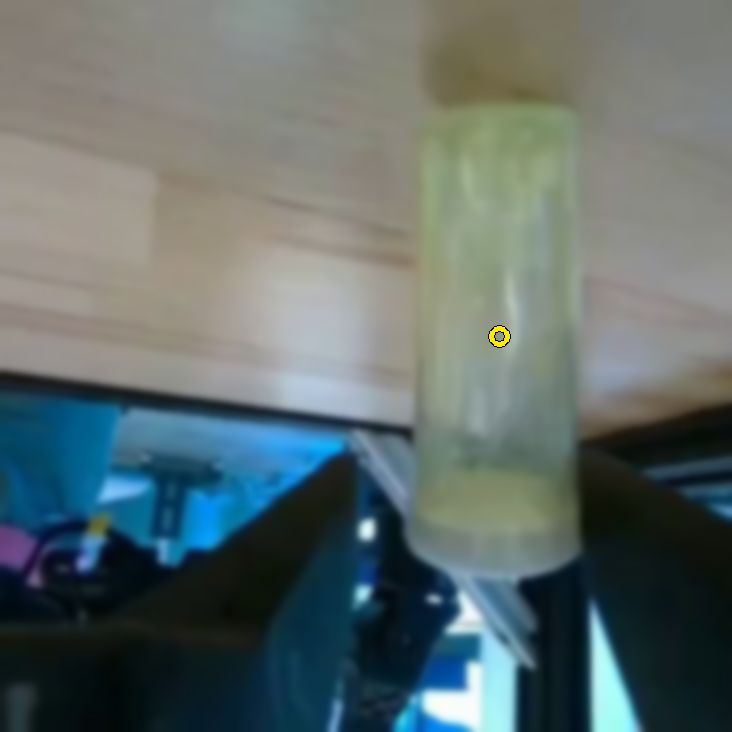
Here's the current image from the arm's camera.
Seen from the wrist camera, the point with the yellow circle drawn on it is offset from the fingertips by 0.1 cm to the right.
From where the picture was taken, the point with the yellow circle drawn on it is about 9.3 cm away.
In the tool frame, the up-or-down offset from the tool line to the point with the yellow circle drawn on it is 2.6 cm up.
